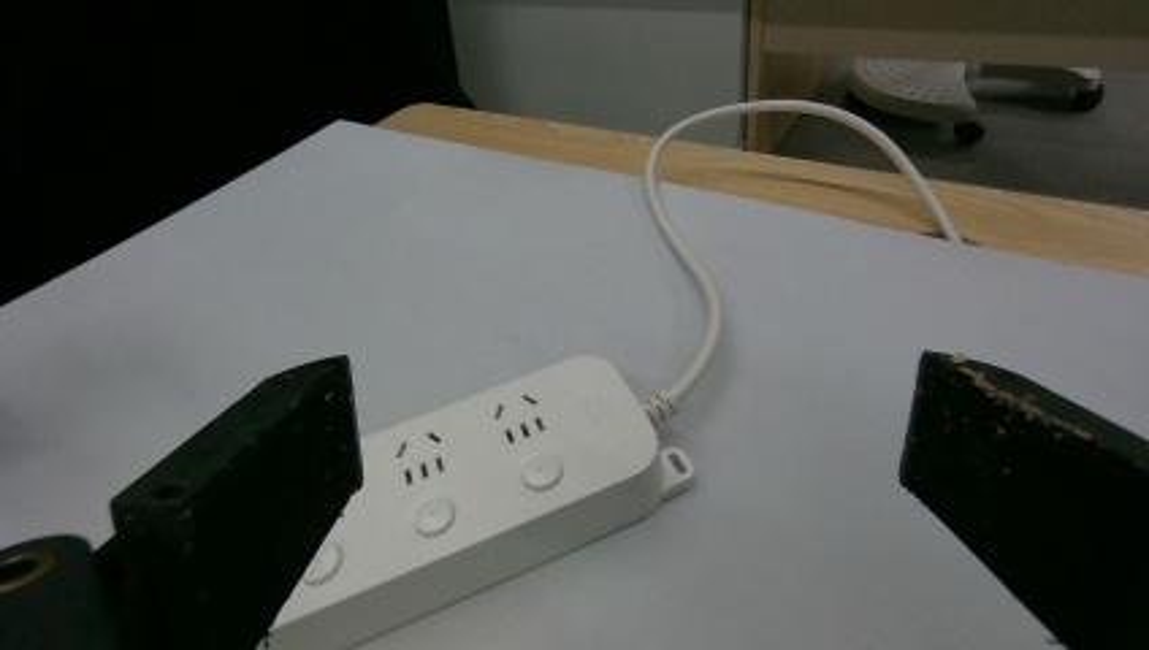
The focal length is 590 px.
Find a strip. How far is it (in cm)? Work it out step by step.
Location: (475, 488)
Edge pixels: (414, 421), (484, 586)
Size in the image = sqrt((484 - 414)^2 + (586 - 421)^2) = 179 px
Real size ≈ 7.0 cm
Distance = focal length * real size / size in the image = 590 * 7.0 / 179 = 23.1 cm
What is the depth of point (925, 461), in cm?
8.4
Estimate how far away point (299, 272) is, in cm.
40.1
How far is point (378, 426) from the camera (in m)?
0.29
